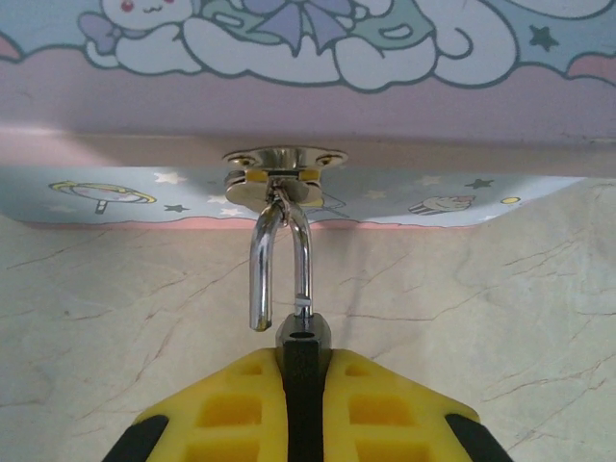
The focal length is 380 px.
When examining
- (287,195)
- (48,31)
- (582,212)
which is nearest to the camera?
(48,31)

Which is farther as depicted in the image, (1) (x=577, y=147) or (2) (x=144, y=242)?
(2) (x=144, y=242)

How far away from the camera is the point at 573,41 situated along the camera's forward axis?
0.228ft

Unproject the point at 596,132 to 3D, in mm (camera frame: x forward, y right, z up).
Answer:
(67, 52, 18)

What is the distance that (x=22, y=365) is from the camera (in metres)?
0.11

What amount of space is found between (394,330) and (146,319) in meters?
0.08

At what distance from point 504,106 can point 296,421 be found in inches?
2.72

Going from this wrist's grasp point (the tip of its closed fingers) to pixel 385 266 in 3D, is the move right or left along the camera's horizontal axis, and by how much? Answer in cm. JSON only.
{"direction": "right", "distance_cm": 2.8}

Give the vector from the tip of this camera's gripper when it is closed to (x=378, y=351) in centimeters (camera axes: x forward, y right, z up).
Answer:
(3.3, 2.5, -0.5)

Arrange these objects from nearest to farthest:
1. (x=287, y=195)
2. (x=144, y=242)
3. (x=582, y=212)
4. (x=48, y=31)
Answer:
(x=48, y=31) → (x=287, y=195) → (x=144, y=242) → (x=582, y=212)

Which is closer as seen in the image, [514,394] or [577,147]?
[577,147]

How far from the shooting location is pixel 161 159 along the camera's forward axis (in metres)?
0.07

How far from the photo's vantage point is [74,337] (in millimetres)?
115

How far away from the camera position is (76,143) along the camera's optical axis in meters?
0.06

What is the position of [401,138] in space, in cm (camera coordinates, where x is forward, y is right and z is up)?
(6.2, 1.6, 1.5)

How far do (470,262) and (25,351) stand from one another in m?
0.15

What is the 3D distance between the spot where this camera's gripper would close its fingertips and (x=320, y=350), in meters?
0.02

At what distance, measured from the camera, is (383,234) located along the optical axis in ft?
0.45

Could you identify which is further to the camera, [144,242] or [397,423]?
[144,242]

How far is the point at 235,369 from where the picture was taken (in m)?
0.08

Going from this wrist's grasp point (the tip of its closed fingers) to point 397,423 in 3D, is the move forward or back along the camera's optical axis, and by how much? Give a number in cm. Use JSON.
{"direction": "back", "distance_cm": 2.3}

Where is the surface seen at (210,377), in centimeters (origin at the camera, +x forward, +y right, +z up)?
(7.6, -1.9, -2.9)

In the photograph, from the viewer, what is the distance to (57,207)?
10.3 cm

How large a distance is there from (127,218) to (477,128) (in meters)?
0.10

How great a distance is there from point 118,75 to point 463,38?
58 mm

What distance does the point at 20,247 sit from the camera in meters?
0.12

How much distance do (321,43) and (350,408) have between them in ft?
0.21
